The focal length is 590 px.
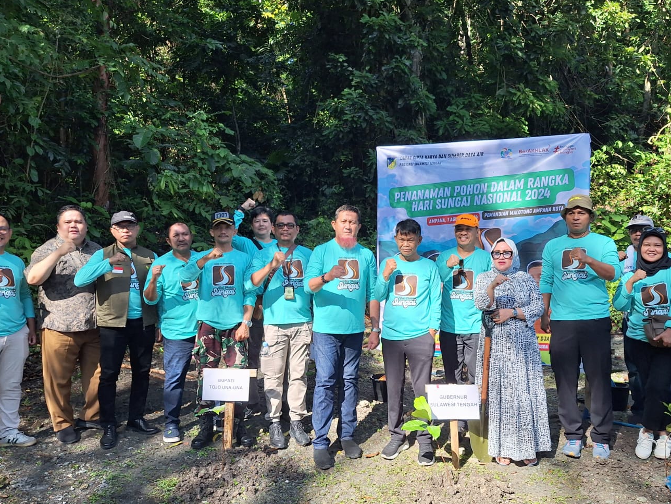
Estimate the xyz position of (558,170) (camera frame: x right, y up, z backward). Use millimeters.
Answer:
(2589, 941, -6722)

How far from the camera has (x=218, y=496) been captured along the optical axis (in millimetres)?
4013

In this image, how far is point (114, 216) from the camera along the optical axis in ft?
16.4

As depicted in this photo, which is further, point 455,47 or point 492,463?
point 455,47

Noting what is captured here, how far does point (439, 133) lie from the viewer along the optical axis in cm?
1055

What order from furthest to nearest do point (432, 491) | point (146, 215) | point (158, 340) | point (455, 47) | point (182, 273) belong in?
point (455, 47)
point (146, 215)
point (158, 340)
point (182, 273)
point (432, 491)

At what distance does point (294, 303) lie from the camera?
4844 mm

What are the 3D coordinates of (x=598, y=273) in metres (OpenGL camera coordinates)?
(1.94, -0.16, -4.26)

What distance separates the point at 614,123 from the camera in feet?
37.9

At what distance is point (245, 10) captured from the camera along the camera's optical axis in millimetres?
12317

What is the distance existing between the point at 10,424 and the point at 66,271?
1.32 meters

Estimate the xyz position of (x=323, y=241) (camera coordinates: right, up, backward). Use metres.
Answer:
(-0.21, 0.18, -10.47)

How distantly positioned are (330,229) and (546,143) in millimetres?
4651

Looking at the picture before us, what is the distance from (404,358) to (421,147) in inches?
131

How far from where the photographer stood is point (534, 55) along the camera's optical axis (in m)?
10.2

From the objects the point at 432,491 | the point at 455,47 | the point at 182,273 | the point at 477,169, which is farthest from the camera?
the point at 455,47

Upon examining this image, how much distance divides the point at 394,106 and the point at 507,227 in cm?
432

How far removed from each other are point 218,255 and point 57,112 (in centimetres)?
518

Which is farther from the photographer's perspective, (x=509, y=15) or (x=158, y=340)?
(x=509, y=15)

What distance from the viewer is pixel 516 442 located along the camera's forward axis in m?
4.23

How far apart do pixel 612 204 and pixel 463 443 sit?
7.45 metres

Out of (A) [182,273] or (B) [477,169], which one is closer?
(A) [182,273]

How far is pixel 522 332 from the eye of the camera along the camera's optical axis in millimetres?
4258
